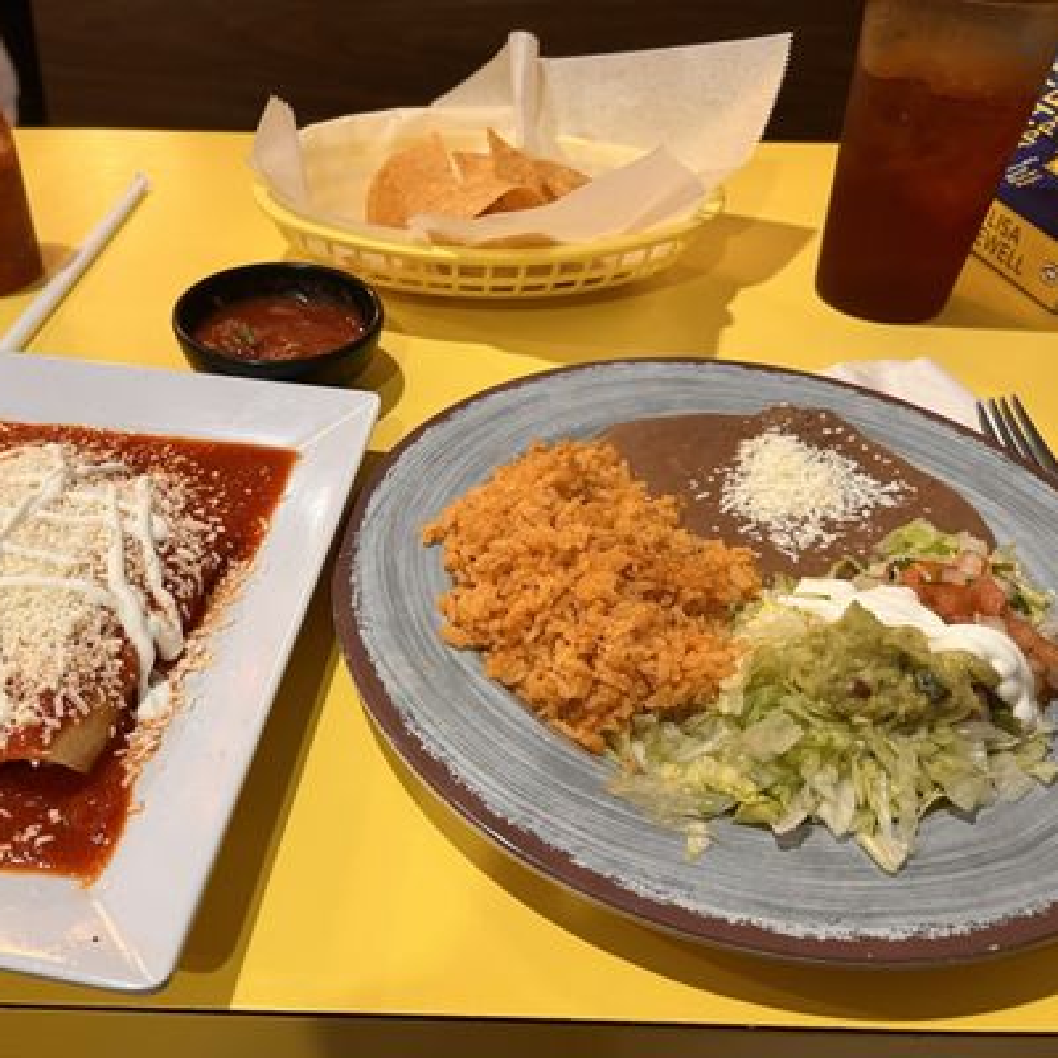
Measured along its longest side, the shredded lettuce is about 0.130 metres.
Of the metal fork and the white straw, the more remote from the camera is the white straw.
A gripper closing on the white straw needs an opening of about 0.008 metres.
